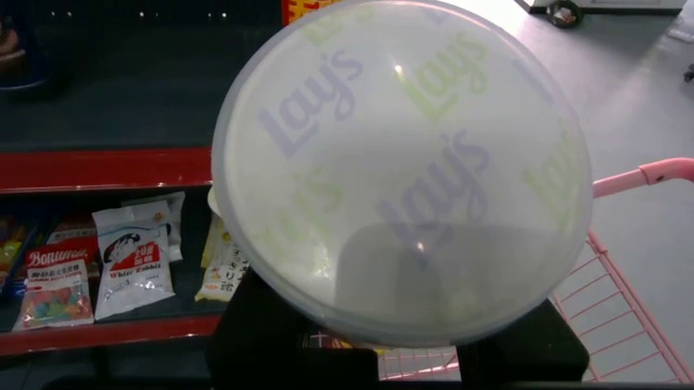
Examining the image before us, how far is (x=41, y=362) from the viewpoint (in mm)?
936

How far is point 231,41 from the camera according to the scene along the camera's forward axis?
47.7 centimetres

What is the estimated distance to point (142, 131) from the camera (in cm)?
34.4

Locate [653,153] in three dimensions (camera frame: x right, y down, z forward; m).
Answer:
(1.619, -0.225, 1.845)

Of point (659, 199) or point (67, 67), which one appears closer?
point (67, 67)

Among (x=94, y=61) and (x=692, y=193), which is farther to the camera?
(x=692, y=193)

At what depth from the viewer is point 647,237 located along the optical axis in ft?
4.805

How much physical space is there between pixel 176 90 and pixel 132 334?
487mm

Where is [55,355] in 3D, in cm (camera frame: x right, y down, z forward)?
(-75.2, 41.9, 93.9)

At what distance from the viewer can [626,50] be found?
257.9 centimetres

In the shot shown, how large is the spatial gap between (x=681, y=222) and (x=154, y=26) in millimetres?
2029

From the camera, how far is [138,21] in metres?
0.511

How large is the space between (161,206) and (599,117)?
2311 mm

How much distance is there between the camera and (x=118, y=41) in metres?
0.471

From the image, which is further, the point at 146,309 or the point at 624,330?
the point at 624,330

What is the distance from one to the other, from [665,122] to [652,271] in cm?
115.1

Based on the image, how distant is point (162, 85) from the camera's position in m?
0.401

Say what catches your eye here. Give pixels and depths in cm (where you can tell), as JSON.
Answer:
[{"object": "clear lid", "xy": [401, 163]}, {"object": "pink cart", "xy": [651, 172], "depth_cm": 44.0}]
